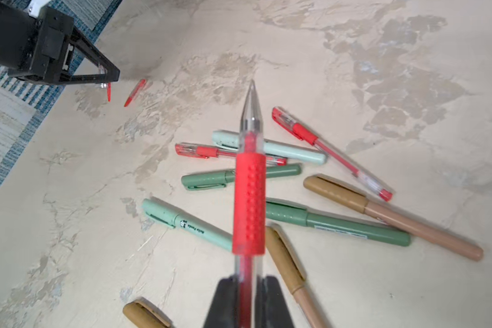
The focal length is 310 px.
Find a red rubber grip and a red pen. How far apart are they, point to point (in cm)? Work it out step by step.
Red rubber grip: at (250, 203), depth ~ 9.2 cm
Red pen: at (286, 122), depth ~ 33.4 cm
Gap in the image plane ~ 4.9 cm
Depth gap = 33.4 - 9.2 = 24.2 cm
Straight-line distance = sqrt(gap in the image plane**2 + depth gap**2) = sqrt(4.9**2 + 24.2**2) = 24.7 cm
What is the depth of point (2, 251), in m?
0.45
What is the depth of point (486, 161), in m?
0.24
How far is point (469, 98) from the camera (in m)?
0.27
